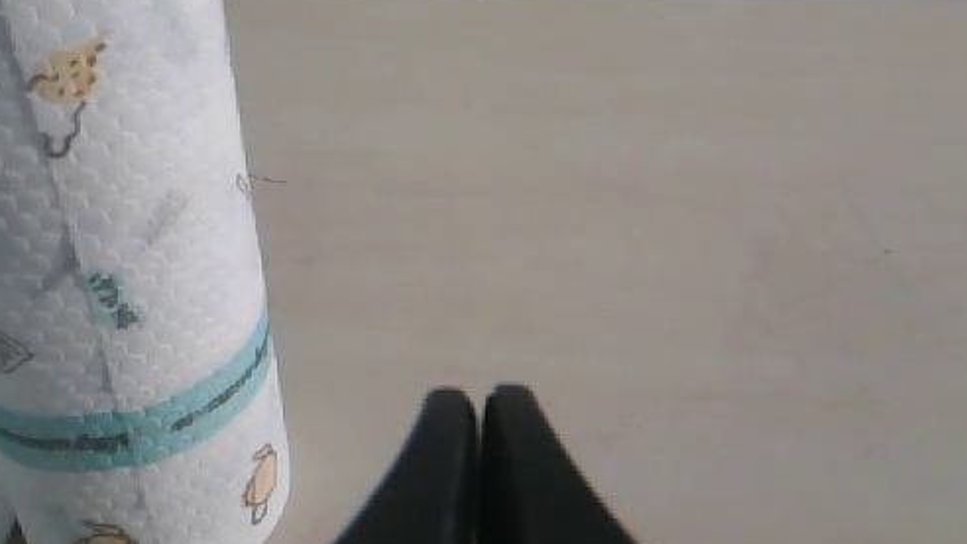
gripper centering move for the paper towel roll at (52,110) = 8.9 cm to the left / 1.9 cm up
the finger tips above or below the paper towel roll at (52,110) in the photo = below
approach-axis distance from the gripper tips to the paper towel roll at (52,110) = 9.5 cm
